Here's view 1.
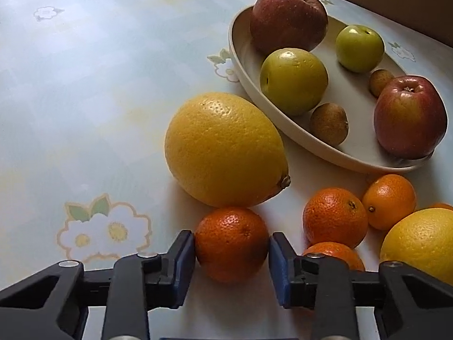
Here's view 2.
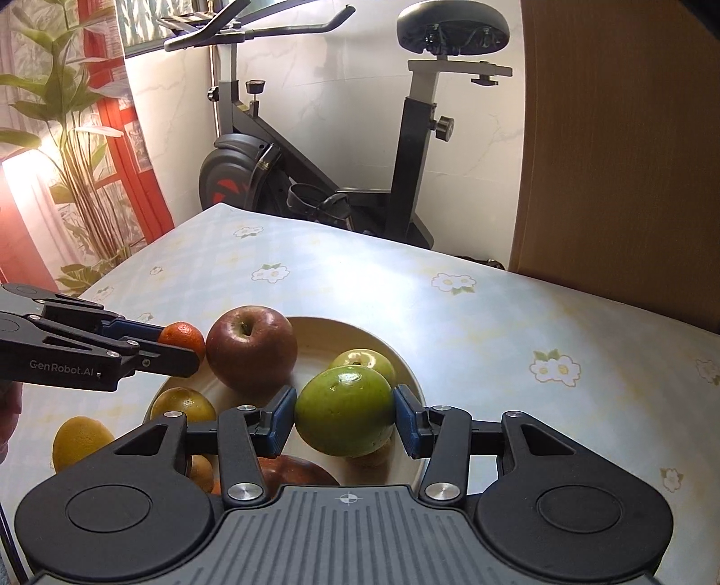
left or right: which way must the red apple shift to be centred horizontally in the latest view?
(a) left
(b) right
(b) right
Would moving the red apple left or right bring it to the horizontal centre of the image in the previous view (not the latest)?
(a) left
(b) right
(a) left
